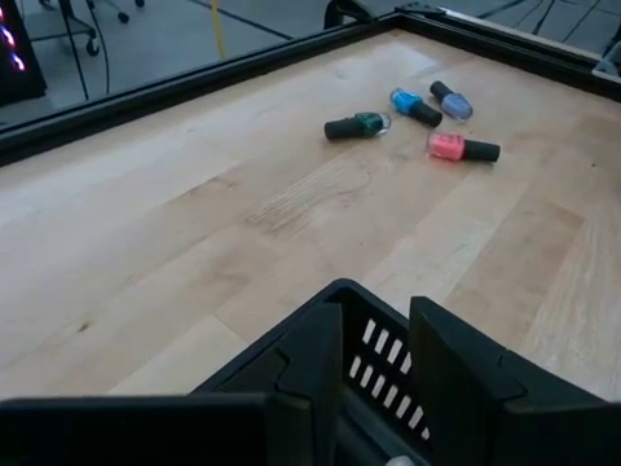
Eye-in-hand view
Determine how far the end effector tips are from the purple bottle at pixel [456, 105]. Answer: The fingertips are 36.4 cm from the purple bottle at pixel [456, 105].
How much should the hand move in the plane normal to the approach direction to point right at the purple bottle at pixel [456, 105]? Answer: The alignment correction needed for the purple bottle at pixel [456, 105] in the end effector's frame is 11.1 cm to the right and 3.7 cm up.
